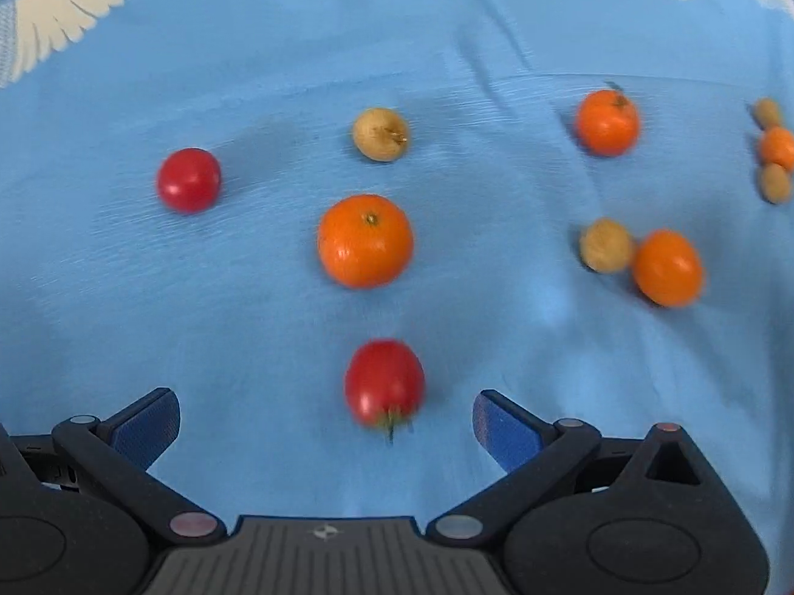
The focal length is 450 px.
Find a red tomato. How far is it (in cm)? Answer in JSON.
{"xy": [188, 181], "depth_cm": 19.0}
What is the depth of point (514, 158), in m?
0.21
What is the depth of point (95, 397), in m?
0.18
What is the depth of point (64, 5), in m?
0.27
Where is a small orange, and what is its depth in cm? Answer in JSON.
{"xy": [364, 233], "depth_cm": 16.9}
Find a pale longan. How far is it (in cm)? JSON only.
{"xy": [607, 247], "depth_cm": 17.4}
